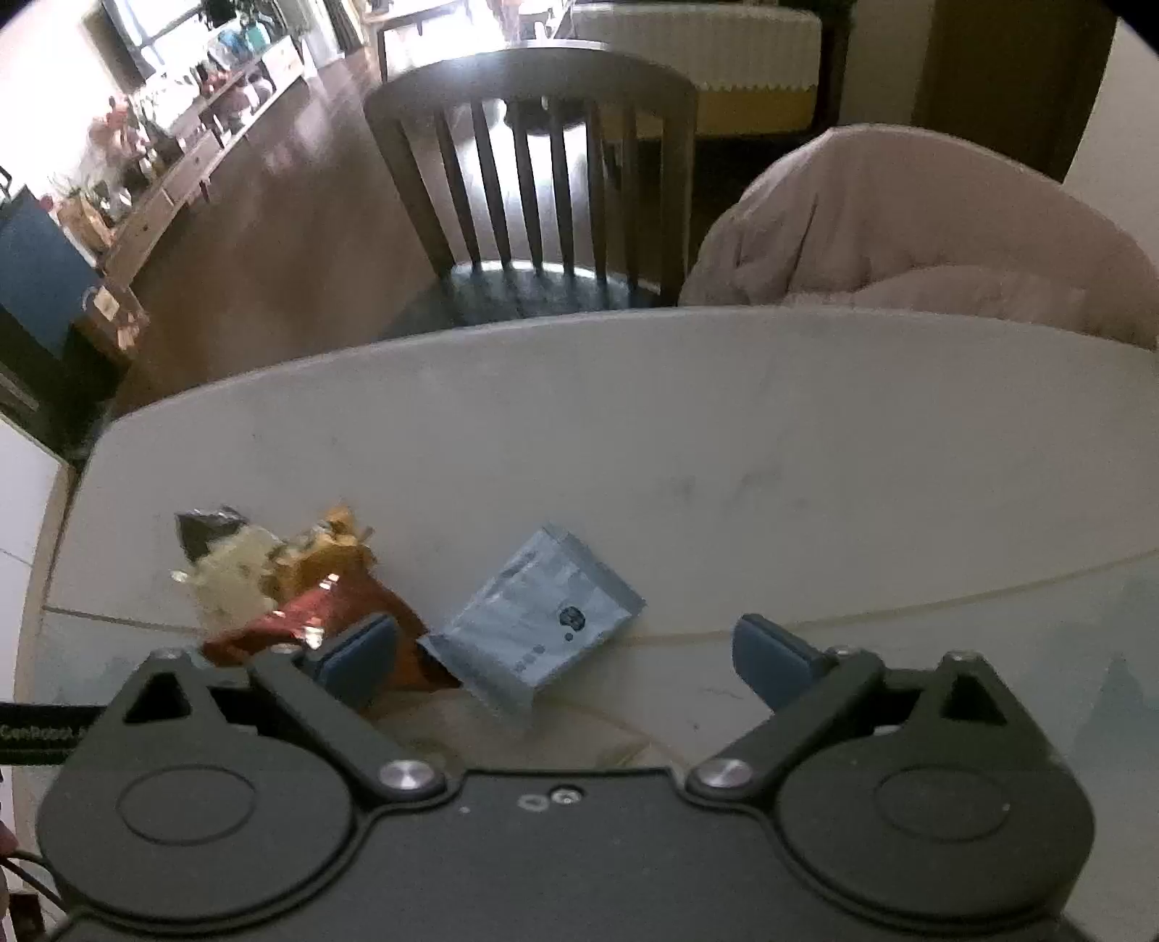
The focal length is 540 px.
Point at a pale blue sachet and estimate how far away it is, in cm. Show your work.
Pixel: (537, 627)
Edges: (493, 577), (574, 666)
Apparent size = √((574 − 493)² + (666 − 577)²) = 120 px
Actual size ≈ 5.1 cm
Distance from the camera = focal length × actual size / apparent size = 540 × 5.1 / 120 = 22.9 cm
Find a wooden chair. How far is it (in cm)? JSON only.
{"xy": [532, 75], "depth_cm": 48.7}
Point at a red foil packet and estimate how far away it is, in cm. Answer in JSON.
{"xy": [319, 617], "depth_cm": 18.8}
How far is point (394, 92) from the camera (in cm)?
51.6
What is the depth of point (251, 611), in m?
0.208
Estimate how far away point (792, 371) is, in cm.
26.2
